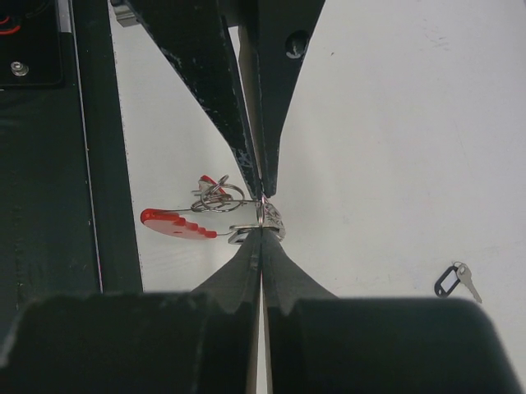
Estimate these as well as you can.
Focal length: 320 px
Q1. Estimate how much forward motion is left before the fingertips come level with the black-rimmed key tag. Answer in millimetres.
A1. 89 mm.

Q2. How far left/right must the TCP travel to sit in line with the black-rimmed key tag, in millimetres?
A2. Right by 226 mm.

